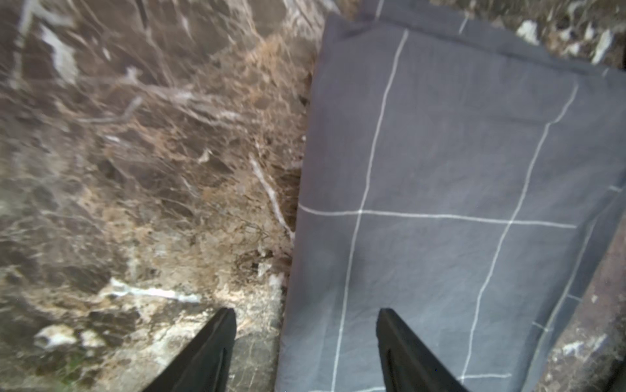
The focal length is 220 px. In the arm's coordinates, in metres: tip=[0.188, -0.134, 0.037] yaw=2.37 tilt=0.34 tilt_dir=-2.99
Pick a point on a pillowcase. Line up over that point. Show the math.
Pillowcase: at (440, 204)
Where the gripper would land: (298, 287)
Offset right in the image ≈ 0.071 m
Offset up in the image ≈ 0.042 m
Image right, in the arm's axes = (cos(yaw), sin(yaw)) = (cos(2.37), sin(2.37)) = (-0.717, 0.697)
Image up, in the arm's axes = (-sin(yaw), cos(yaw)) = (-0.697, -0.717)
Move = offset right × image right + offset up × image up = 0.071 × (-0.717, 0.697) + 0.042 × (-0.697, -0.717) = (-0.080, 0.019) m
Goal = tip + move = (0.188, -0.134) + (-0.080, 0.019) = (0.108, -0.115) m
Distance to move = √((-0.080)² + 0.019²) = 0.082 m
Lined up to begin with (within 0.02 m)? 0.082 ≥ 0.02, so no
